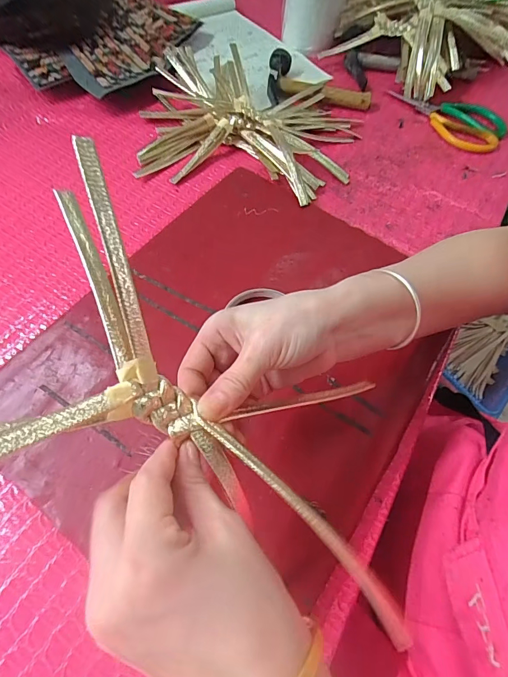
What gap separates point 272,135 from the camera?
48.5 centimetres

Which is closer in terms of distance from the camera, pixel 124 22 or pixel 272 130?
pixel 272 130

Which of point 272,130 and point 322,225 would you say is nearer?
point 322,225

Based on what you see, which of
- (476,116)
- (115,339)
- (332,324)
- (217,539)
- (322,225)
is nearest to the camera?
(217,539)

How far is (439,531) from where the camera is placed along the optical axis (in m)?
0.325

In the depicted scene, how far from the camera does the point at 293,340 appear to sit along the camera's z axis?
205 millimetres

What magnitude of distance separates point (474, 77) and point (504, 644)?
0.729 m

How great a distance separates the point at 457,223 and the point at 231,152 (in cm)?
30.7

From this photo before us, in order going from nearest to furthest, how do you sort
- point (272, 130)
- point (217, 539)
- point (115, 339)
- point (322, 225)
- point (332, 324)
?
point (217, 539), point (115, 339), point (332, 324), point (322, 225), point (272, 130)

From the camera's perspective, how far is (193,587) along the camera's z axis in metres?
0.126

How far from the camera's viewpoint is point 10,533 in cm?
27.8

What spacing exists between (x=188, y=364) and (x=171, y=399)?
2.9 centimetres

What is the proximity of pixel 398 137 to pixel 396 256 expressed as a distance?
0.796 feet

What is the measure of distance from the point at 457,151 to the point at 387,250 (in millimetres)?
246

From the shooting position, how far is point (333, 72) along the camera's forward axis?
1.982ft

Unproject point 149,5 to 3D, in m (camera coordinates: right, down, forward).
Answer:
(-0.169, -0.539, 0.605)

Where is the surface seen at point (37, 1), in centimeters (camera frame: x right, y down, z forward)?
(-28.2, -44.0, 48.8)

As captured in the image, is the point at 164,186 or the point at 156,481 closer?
the point at 156,481

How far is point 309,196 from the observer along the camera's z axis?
46.2 cm

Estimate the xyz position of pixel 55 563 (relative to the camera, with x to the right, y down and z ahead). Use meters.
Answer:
(-0.142, 0.162, 0.269)

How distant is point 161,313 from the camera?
0.356 meters

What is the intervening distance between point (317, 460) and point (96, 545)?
0.183 m

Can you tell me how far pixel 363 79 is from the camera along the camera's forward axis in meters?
0.585
